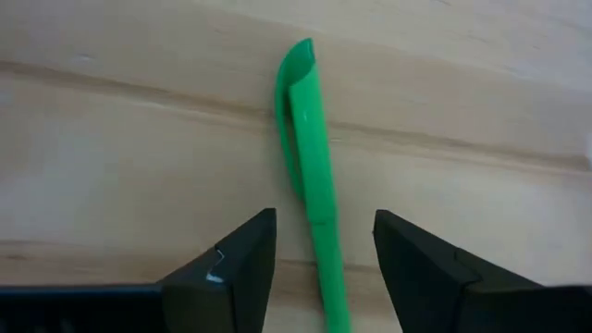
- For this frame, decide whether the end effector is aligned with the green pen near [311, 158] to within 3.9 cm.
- yes
